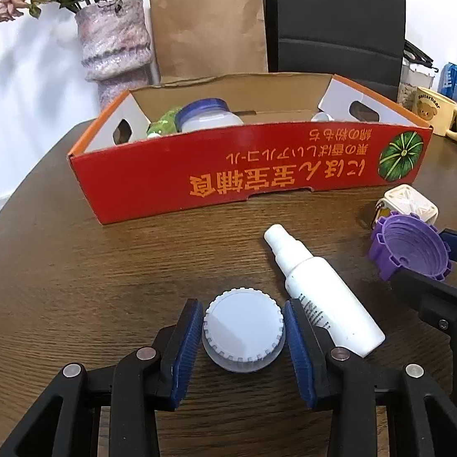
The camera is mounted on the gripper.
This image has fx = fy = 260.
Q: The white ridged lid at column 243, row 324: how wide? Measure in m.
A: The white ridged lid at column 243, row 324: about 0.035 meters.
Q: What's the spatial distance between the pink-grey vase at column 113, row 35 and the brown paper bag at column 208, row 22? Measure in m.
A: I get 0.161 meters.
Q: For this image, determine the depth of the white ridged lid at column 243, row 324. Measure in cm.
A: Close to 10.8 centimeters.
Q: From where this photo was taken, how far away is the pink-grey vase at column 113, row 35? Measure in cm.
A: Maybe 26.8 centimeters.
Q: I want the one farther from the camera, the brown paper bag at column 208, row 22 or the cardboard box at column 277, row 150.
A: The farther one is the brown paper bag.
